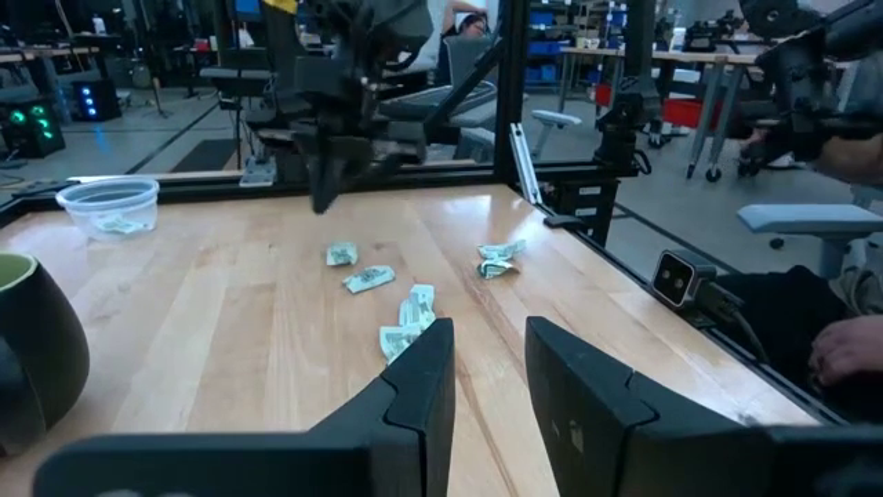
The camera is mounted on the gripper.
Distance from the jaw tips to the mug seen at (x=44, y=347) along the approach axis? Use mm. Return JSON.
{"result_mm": 126}
